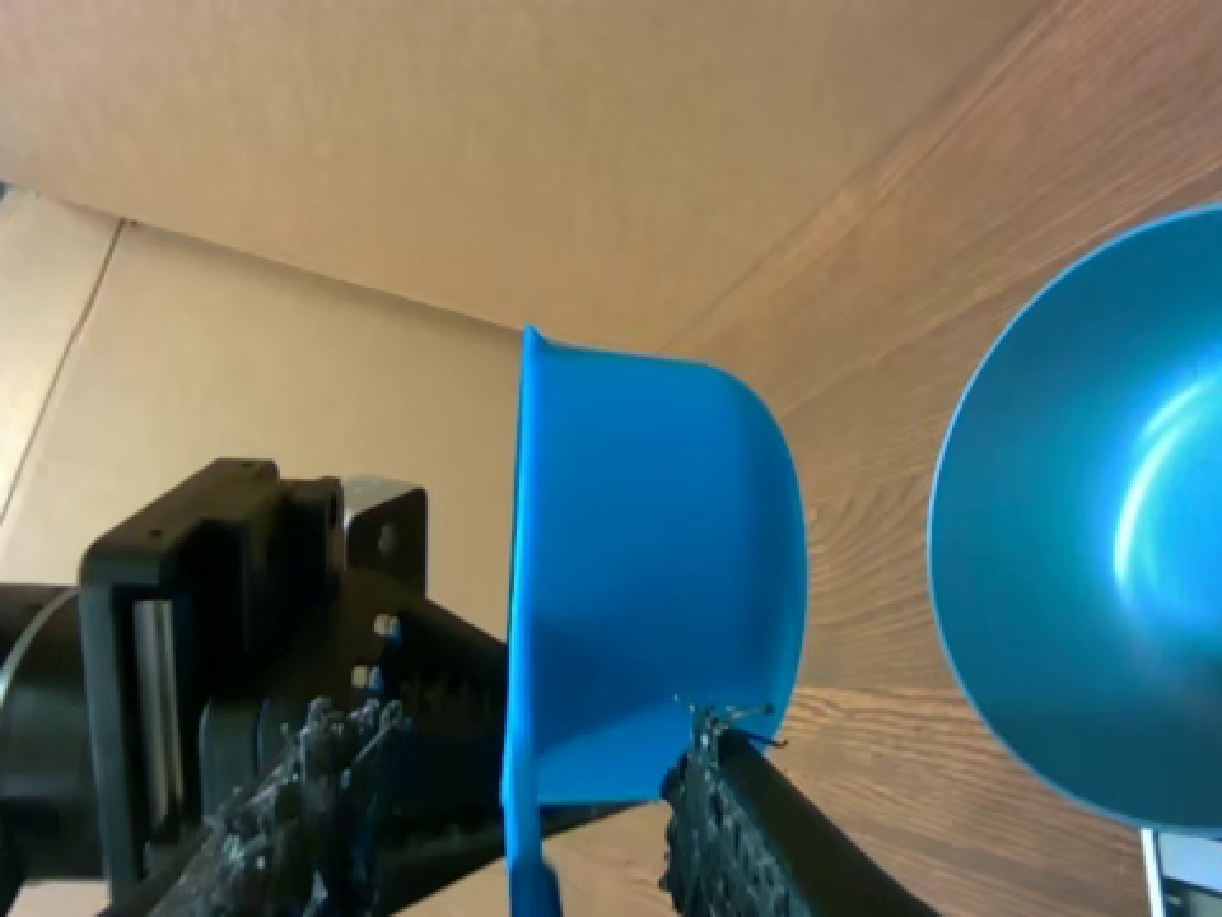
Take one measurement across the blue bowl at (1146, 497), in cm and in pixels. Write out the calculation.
True span ≈ 16.7 cm
Opposite edges: (1144, 227), (1144, 824)
Span in the image = 824 - 227 = 597 px
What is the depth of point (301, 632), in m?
0.158
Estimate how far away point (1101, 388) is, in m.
0.287
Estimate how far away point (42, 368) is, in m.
0.855
